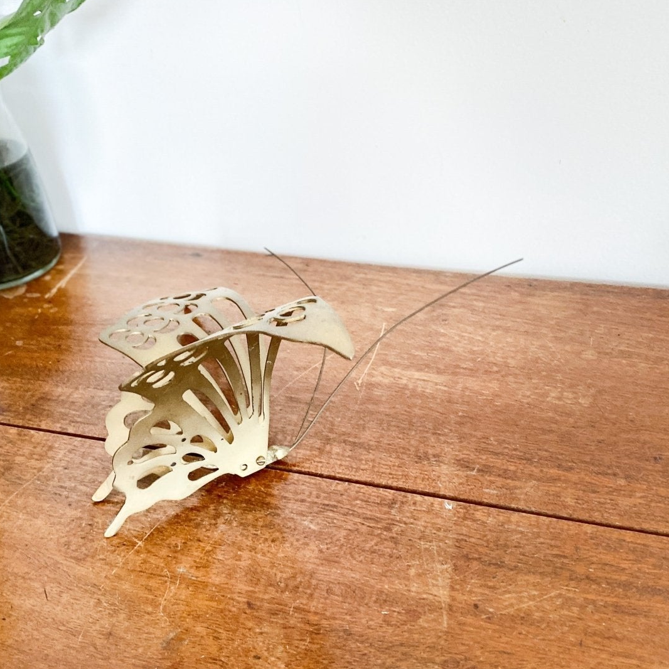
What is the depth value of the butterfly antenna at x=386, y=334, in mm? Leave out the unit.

694

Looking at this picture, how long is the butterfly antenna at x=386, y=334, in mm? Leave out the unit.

165

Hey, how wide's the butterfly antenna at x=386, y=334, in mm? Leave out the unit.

2

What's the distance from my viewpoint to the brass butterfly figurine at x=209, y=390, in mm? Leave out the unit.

616

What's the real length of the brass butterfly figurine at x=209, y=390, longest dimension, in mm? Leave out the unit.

236

